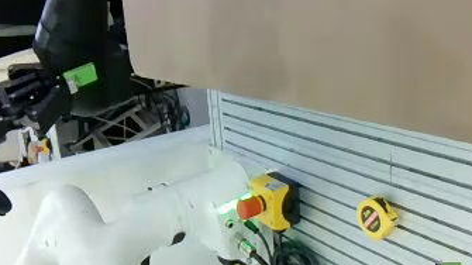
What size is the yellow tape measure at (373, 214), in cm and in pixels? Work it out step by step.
Real size ~ 5.8 cm
Edges: (361, 202), (389, 230)
Apparent size = sqrt((389 - 361)**2 + (230 - 202)**2) = 40 px
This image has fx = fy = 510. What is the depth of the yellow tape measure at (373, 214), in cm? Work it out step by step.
Distance = focal length * real size / apparent size = 510 * 5.8 / 40 = 74.0 cm
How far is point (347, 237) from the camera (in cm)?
81.4
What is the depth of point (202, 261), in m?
1.83
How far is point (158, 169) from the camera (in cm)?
212.3
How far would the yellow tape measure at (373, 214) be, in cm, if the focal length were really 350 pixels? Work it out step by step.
Distance = focal length * real size / apparent size = 350 * 5.8 / 40 = 50.8 cm
